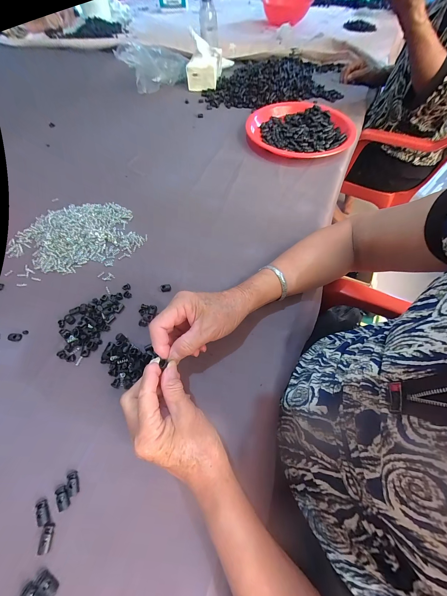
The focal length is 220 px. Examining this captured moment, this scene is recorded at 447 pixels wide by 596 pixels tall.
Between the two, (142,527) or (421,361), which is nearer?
(421,361)

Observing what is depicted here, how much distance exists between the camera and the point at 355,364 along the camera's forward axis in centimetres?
26.2

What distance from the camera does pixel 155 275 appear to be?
373mm

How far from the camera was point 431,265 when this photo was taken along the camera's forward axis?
271mm

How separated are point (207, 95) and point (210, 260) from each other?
0.629 metres

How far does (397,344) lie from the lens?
0.226 meters

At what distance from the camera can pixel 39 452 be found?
0.255 metres

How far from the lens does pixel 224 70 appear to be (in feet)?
2.473

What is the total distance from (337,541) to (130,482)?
230 millimetres

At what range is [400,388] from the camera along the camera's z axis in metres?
0.197

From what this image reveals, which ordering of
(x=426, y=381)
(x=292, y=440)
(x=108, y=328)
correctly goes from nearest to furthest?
(x=426, y=381) < (x=292, y=440) < (x=108, y=328)

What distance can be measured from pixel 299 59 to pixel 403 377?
1.154 meters

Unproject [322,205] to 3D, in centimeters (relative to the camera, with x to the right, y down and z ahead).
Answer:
(20.1, -18.7, 44.8)

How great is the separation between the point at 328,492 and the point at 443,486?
0.411 ft

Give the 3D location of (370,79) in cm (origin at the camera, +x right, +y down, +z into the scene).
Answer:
(49.0, -72.7, 73.9)

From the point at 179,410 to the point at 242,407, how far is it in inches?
3.62

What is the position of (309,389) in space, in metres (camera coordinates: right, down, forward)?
(0.109, 0.116, 0.281)

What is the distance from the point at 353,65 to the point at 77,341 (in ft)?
3.701

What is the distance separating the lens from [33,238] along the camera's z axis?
413mm

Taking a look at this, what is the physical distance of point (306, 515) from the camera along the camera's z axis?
26.1 centimetres

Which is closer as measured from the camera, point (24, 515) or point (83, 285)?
point (24, 515)

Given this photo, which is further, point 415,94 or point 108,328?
point 415,94

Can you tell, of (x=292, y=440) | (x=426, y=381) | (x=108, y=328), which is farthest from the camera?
(x=108, y=328)
